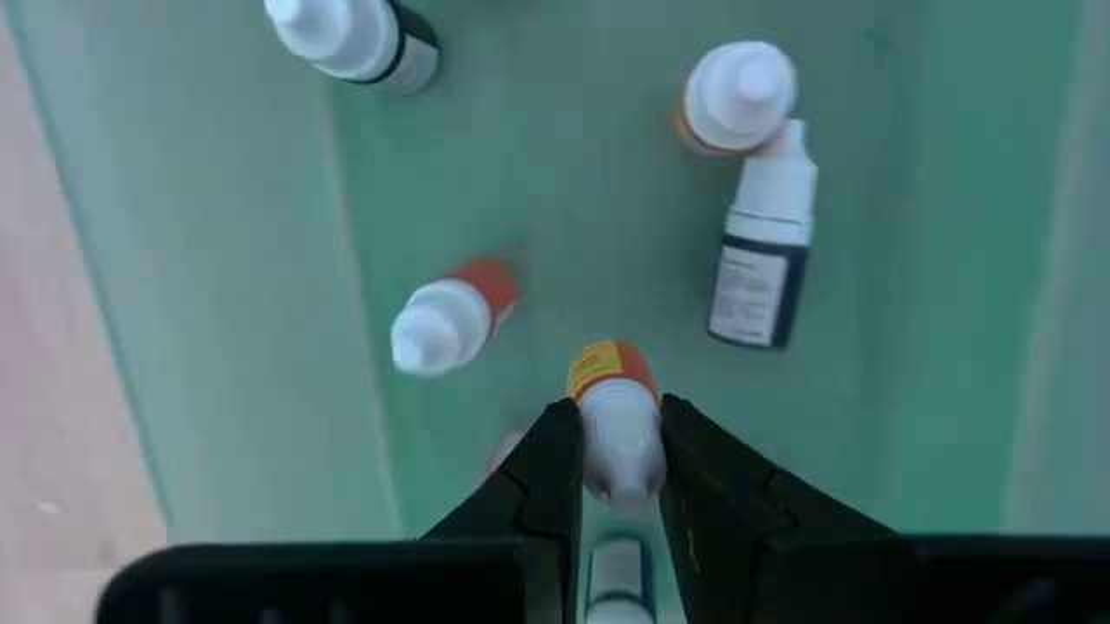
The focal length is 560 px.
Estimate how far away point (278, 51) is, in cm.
14.0
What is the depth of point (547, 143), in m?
0.14
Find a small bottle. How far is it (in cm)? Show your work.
Position in the image: (457, 311)
Endpoints: (433, 281), (473, 358)
Apparent size = √((473 − 433)² + (358 − 281)²) = 87 px
Actual size ≈ 1.8 cm
Distance from the camera = focal length × actual size ÷ apparent size = 560 × 1.8 ÷ 87 = 11.6 cm
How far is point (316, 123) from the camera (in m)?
0.14
